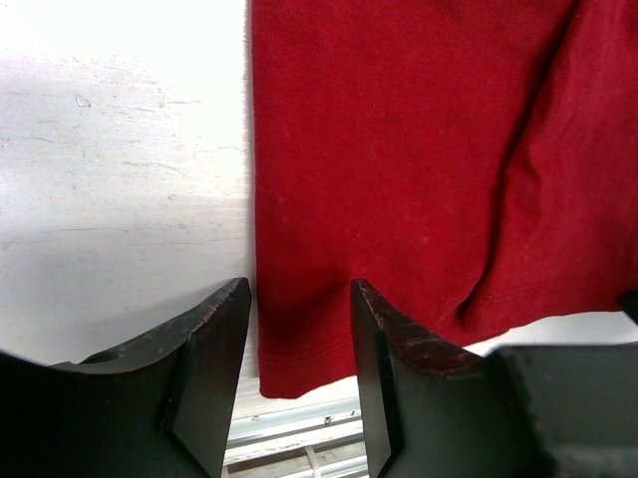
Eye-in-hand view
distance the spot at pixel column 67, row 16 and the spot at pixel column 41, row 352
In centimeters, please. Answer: 10.7 centimeters.
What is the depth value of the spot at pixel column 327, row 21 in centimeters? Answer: 12.0 centimeters.
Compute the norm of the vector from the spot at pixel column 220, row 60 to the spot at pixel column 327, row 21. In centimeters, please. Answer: 3.5 centimeters.
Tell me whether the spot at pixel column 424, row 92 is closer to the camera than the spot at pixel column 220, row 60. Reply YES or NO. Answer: NO.
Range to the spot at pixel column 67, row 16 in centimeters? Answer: 10.1 centimeters.
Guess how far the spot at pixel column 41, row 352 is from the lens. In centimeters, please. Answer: 13.4 centimeters.
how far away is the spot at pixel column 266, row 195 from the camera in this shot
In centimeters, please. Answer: 13.6 centimeters.
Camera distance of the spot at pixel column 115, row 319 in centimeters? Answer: 13.8 centimeters.
